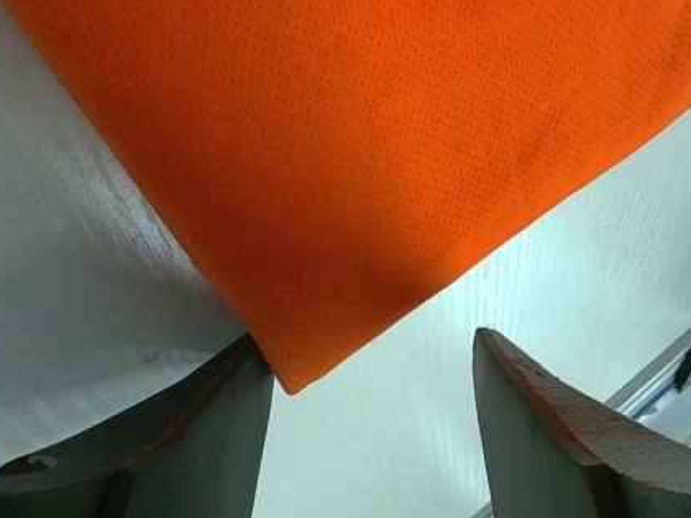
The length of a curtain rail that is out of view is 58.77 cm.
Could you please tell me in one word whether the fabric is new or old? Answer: Unknown
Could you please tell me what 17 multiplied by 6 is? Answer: It is 102
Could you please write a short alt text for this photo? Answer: A corner of bright fabric lies on a pale surface near the jaws of a gripper.
how far between the point at [366, 351] and the orange cloth seen at [389, 79]
Use mm. Answer: I get 93 millimetres.
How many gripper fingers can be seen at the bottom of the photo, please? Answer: Two fingers
Is the point at [366, 351] in front of the orange cloth seen at [389, 79], as seen from the camera? Answer: no
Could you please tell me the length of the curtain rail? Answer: The curtain rail is 58.77 cm long.
